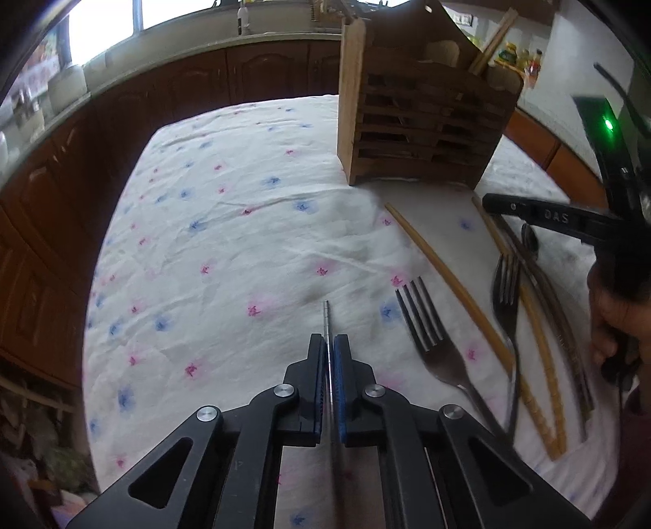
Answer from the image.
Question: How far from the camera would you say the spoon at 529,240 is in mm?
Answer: Somewhere near 200 millimetres.

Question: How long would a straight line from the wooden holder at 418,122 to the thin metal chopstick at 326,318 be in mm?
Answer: It's about 178 millimetres.

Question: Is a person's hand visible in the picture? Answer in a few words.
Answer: Yes, at the right edge.

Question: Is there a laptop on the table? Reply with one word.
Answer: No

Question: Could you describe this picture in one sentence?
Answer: A black two-fingered gripper reaches over a kitchen table covered with a white cloth dotted with pink and blue flowers, where forks, chopsticks and other utensils lie near a slatted wooden holder.

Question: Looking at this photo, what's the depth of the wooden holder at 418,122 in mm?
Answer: 177 millimetres from the camera.

